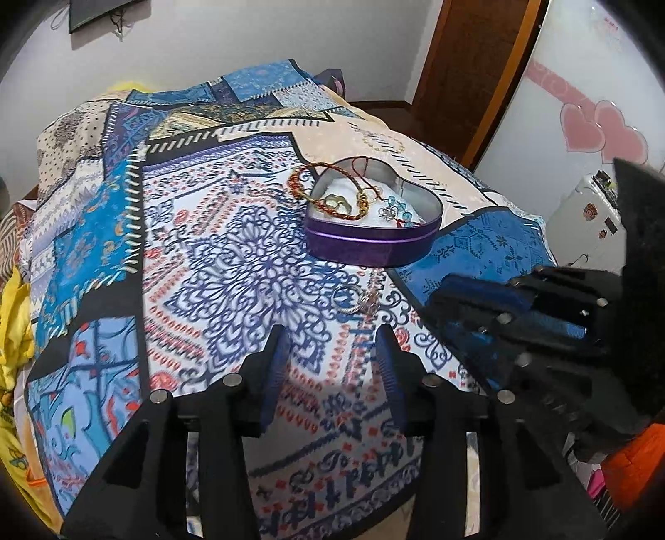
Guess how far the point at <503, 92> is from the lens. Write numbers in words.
Six hundred ninety-eight millimetres.
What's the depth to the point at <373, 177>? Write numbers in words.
Two hundred fifteen millimetres.
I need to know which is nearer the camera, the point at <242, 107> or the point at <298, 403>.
The point at <298, 403>.
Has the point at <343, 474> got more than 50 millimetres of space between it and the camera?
Yes.
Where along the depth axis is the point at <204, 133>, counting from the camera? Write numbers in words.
Two hundred twenty-seven millimetres.
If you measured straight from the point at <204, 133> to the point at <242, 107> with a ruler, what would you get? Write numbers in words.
Eighty-one millimetres.
